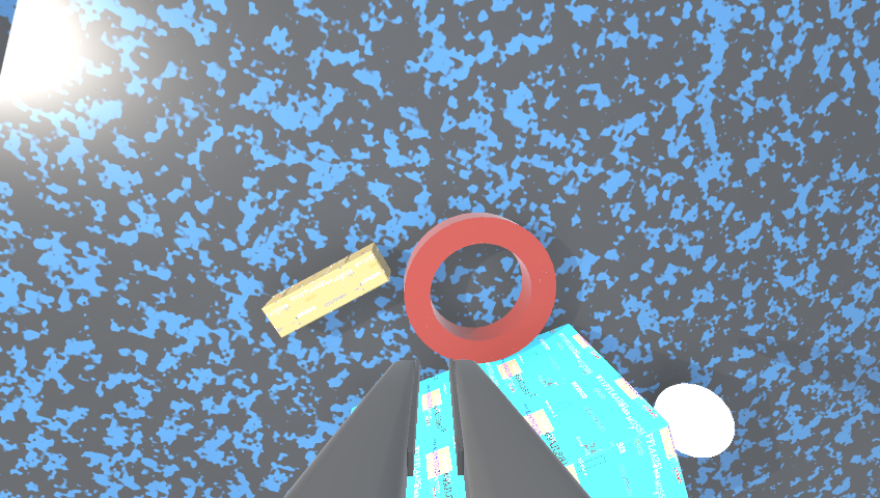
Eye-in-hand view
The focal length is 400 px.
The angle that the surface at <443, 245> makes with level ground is 0 deg.
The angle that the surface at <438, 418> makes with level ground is 90 deg.
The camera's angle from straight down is 14 deg.
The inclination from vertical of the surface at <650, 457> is 90 deg.
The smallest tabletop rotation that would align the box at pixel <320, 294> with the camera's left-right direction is 28 deg.
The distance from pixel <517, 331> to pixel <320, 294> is 0.15 m.
